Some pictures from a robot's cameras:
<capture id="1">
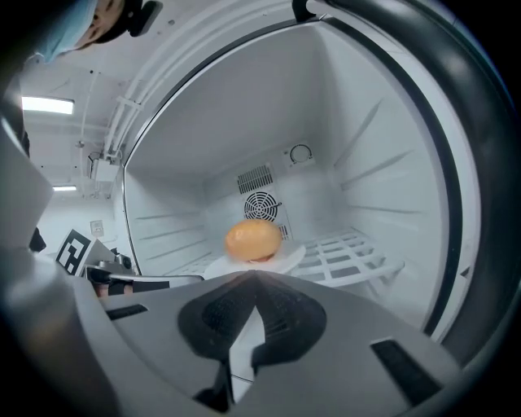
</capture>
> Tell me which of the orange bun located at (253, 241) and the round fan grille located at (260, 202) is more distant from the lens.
round fan grille
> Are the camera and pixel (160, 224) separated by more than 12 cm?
yes
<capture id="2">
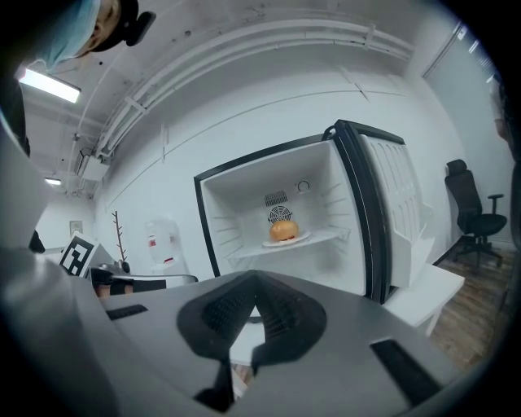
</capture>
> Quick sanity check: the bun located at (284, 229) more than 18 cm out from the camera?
yes
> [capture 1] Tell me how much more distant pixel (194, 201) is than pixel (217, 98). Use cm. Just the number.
20.6
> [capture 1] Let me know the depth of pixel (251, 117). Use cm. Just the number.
16.5
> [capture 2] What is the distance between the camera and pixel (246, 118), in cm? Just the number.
105.1
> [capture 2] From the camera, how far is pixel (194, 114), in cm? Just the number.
120.2
